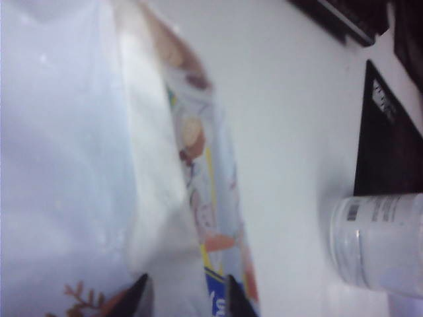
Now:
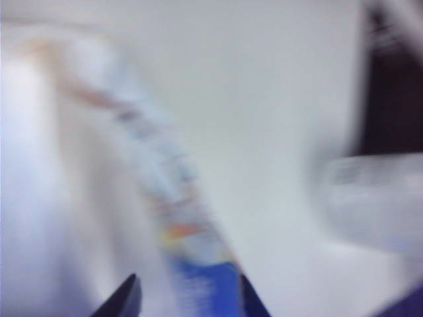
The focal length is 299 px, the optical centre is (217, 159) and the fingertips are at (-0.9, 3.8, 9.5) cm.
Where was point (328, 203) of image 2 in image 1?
[334, 240]
